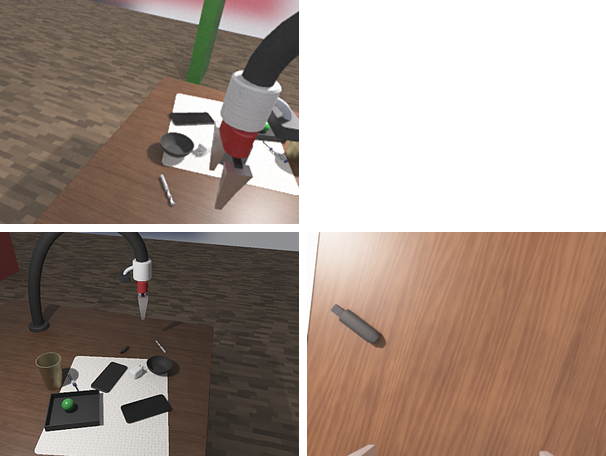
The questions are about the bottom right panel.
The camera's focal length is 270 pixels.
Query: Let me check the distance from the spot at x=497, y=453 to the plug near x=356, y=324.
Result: 19.4 cm
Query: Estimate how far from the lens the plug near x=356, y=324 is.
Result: 26.2 cm
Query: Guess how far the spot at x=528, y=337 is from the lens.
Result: 27.2 cm
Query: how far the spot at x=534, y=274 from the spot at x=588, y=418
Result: 15.7 cm
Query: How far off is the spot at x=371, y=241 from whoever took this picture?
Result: 27.1 cm
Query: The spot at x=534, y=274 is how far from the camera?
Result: 27.0 cm
